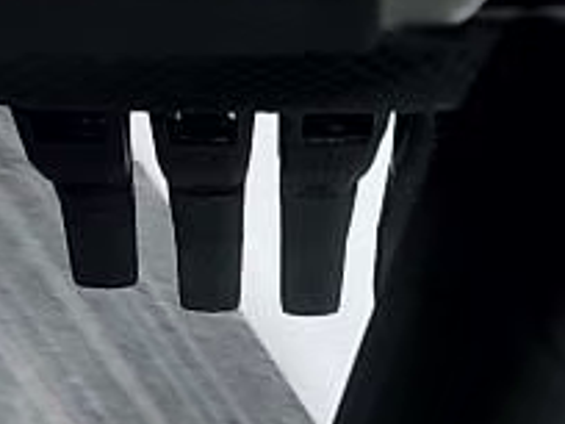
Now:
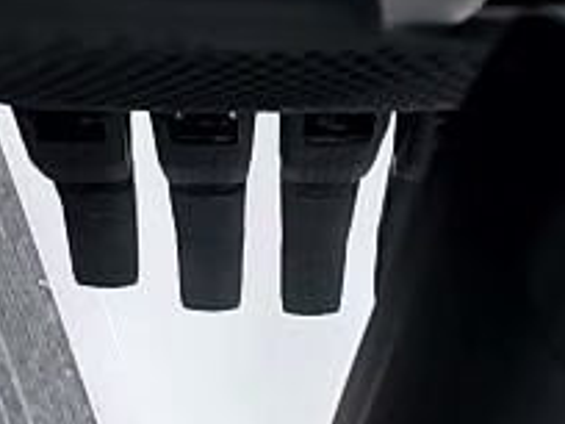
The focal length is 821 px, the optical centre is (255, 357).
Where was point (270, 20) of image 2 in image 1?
on the gripper
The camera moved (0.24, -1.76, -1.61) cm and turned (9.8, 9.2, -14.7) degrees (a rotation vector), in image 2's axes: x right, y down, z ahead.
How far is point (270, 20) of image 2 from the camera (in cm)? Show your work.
In image 1: it moves with the camera, so can't triangulate
Depth ≈ 5.3 cm
